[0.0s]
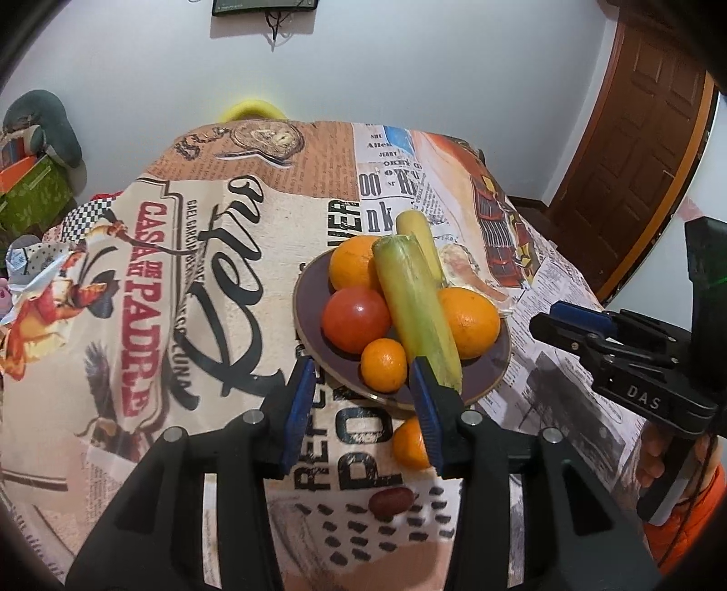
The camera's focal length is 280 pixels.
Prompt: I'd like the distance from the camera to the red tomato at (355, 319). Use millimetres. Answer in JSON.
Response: {"answer_mm": 178}

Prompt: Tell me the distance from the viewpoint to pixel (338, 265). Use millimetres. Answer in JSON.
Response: {"answer_mm": 222}

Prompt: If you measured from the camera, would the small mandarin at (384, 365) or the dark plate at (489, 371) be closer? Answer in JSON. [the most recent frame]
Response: {"answer": "small mandarin"}

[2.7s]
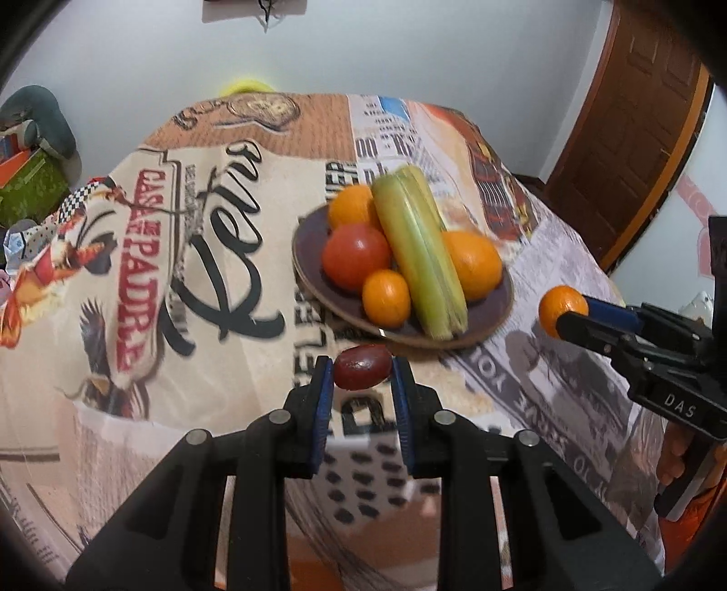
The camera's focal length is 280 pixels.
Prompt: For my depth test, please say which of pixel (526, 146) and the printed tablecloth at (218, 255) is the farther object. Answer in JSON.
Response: {"answer": "pixel (526, 146)"}

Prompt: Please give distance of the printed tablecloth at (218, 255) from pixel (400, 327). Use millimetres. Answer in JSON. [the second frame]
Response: {"answer_mm": 157}

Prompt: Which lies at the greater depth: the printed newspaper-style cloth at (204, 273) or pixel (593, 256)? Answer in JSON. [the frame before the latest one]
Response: {"answer": "pixel (593, 256)"}

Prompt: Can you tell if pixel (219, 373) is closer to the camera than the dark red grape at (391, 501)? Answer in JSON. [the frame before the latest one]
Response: {"answer": false}

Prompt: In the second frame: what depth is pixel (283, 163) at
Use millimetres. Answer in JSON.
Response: {"answer_mm": 320}

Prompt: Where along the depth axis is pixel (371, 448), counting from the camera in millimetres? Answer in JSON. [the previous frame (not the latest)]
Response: {"answer_mm": 168}

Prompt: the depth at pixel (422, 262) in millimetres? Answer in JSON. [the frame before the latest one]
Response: {"answer_mm": 181}

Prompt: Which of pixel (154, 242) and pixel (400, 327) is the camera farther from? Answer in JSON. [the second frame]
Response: {"answer": "pixel (154, 242)"}

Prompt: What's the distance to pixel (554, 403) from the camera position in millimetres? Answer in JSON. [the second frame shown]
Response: {"answer_mm": 178}

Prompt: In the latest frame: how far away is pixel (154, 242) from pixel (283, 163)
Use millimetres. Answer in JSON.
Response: {"answer_mm": 191}

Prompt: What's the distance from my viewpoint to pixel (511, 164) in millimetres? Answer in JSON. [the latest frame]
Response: {"answer_mm": 1658}

